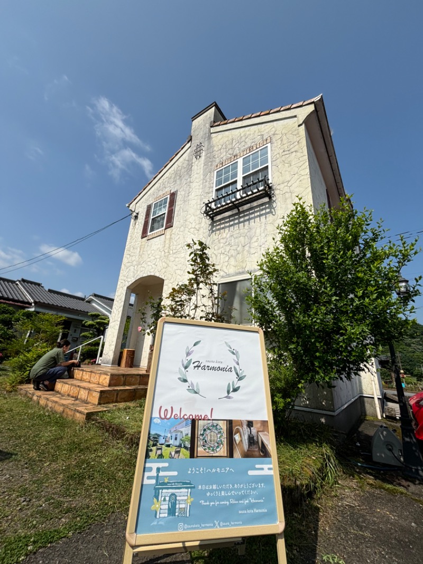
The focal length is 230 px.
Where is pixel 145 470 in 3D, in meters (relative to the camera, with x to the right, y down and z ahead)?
(-0.44, 1.27, 1.54)

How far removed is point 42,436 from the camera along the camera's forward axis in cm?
349

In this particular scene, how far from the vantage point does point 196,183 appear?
26.5 feet

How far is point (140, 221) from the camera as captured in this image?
9758mm

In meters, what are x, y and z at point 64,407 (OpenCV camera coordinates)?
(-2.82, 2.40, 4.39)

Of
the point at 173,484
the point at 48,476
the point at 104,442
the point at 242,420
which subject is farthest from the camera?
the point at 104,442

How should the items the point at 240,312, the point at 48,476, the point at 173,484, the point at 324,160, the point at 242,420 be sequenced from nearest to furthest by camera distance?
the point at 173,484
the point at 242,420
the point at 48,476
the point at 240,312
the point at 324,160

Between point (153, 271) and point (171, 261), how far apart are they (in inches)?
35.8

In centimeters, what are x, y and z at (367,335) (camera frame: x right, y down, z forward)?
(216, 74, 318)

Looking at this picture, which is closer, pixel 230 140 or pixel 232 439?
pixel 232 439

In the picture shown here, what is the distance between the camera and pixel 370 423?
6.98 meters

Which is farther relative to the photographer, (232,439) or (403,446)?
(403,446)

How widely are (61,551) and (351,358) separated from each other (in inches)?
136

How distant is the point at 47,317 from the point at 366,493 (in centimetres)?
1105

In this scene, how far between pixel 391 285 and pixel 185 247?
17.8 ft

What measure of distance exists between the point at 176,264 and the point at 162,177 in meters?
4.71

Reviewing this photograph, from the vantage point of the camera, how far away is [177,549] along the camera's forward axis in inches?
54.9

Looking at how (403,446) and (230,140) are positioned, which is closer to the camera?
(403,446)

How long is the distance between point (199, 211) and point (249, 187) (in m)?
1.85

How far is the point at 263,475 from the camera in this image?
1.70m

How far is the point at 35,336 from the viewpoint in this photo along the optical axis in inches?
367

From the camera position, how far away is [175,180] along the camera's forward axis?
9.18m

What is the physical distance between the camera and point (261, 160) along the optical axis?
662 centimetres
